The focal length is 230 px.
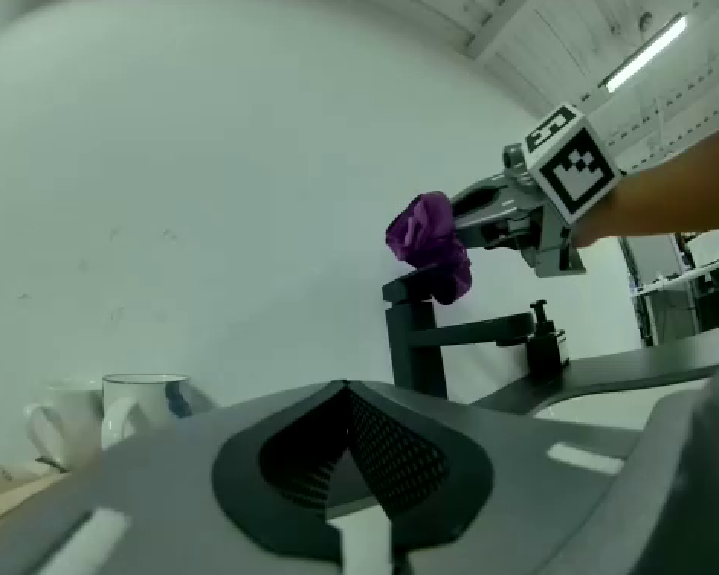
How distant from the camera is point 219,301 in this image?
22.8 cm

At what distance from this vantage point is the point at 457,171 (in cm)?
48.2

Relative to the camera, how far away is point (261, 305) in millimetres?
247

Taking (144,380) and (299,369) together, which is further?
(299,369)

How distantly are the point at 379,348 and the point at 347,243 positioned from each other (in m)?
0.15

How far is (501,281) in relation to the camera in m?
0.44

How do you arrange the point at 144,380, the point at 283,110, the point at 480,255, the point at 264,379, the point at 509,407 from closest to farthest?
the point at 144,380, the point at 264,379, the point at 509,407, the point at 283,110, the point at 480,255

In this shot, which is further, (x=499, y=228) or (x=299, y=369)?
(x=299, y=369)

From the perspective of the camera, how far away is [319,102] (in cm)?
37.1

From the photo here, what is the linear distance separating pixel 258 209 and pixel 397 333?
0.752 feet

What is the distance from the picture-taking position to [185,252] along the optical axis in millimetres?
223

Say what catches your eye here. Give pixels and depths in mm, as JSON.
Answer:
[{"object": "cloth", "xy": [431, 241], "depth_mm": 214}, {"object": "faucet", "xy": [417, 343], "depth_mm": 223}]

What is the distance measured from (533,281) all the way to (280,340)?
22.87 inches

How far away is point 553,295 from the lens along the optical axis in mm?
535

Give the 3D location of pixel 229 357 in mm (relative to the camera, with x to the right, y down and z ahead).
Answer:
(-137, 77, 220)

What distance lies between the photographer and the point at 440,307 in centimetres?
35.4

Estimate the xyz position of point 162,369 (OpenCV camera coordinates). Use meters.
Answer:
(-0.201, 0.089, 0.187)

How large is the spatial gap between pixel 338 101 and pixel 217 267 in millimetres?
416
